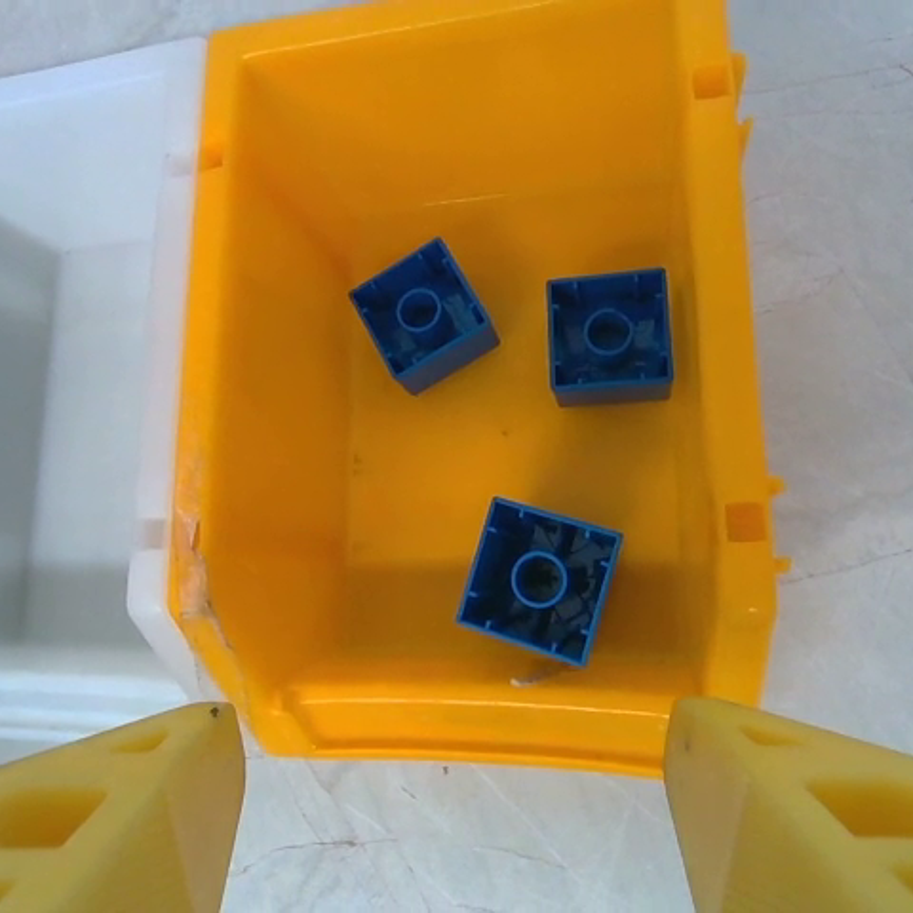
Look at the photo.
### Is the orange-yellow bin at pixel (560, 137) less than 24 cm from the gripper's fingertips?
yes

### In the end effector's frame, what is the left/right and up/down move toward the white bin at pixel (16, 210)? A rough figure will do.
The in-plane displacement from the gripper axis to the white bin at pixel (16, 210) amounts to 15 cm to the left and 4 cm up.

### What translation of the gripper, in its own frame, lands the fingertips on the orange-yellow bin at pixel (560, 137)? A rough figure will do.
You'd move 3 cm to the right, 6 cm up and 16 cm forward.

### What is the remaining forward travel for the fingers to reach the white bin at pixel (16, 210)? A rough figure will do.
19 cm more.

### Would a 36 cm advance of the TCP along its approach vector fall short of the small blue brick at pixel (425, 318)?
no

